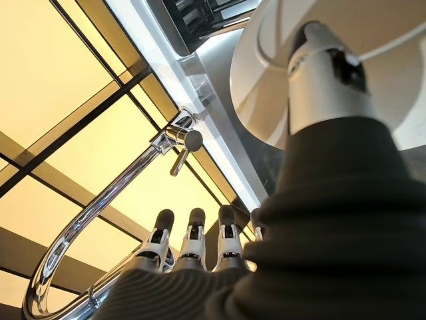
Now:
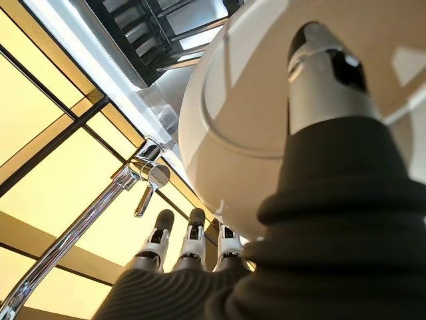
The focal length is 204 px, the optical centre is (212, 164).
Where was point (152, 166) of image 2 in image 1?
[186, 131]
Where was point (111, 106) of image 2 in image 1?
[152, 76]
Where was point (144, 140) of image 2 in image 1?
[178, 111]
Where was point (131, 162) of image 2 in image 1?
[167, 129]
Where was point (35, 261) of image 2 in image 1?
[81, 210]
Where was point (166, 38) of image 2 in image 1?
[209, 8]
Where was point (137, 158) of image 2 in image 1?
[172, 125]
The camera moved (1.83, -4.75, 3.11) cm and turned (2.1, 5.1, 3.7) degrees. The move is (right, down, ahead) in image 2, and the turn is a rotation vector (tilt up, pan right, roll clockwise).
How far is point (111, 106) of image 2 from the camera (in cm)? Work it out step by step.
Match in image 1: (152, 76)
Lens distortion: small
Corrected for the turn = (152, 76) rotated by (-2.1, -5.1, -3.7) degrees = (127, 87)
Disparity in y = 87 − 106 = -19 px
Pixels from centre = 87 − 164 = -77 px
Depth = (focal length × move down − pixels from centre × move ahead) / disparity = (204 × (-4.75) − (-77) × 3.11) / (-19) = (-969 − (-239.47)) / (-19) = -729.53 / (-19) = 38.4 cm
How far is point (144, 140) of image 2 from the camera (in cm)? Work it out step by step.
Match in image 1: (178, 111)
Lens distortion: small
Corrected for the turn = (178, 111) rotated by (-2.1, -5.1, -3.7) degrees = (156, 121)
Disparity in y = 121 − 140 = -19 px
Pixels from centre = 121 − 164 = -43 px
Depth = (focal length × move down − pixels from centre × move ahead) / disparity = (204 × (-4.75) − (-43) × 3.11) / (-19) = (-969 − (-133.73)) / (-19) = -835.27 / (-19) = 44.0 cm
